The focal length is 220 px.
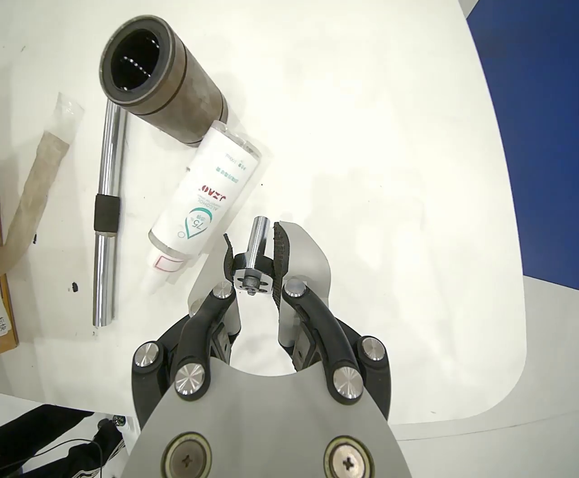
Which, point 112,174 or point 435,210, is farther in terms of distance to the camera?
point 112,174

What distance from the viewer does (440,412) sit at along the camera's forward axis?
0.147 metres

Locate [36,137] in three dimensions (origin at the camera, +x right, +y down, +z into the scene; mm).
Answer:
(-265, -109, 227)

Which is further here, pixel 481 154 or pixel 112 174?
pixel 112 174

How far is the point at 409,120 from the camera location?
0.476 ft

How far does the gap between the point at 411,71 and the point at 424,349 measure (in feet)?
0.650

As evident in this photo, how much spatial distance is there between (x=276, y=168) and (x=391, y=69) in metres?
0.109

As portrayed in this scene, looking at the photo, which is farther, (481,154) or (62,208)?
(62,208)

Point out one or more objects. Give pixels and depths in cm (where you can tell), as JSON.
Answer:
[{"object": "white plastic bottle", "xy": [209, 189], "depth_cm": 14.5}, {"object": "white table", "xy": [383, 180], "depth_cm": 15.0}, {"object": "small shiny metal pin", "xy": [257, 254]}]

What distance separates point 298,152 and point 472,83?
0.131 m

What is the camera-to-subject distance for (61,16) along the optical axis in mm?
215

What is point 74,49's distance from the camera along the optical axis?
21.0 centimetres

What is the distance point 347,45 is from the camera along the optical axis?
0.493 ft

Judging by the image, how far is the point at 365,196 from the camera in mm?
154

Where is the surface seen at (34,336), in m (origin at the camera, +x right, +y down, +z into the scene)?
(-0.283, 0.121, 0.242)

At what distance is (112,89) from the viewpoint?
119 millimetres

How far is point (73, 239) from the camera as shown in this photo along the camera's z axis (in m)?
0.219

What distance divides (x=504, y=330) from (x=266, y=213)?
0.626ft
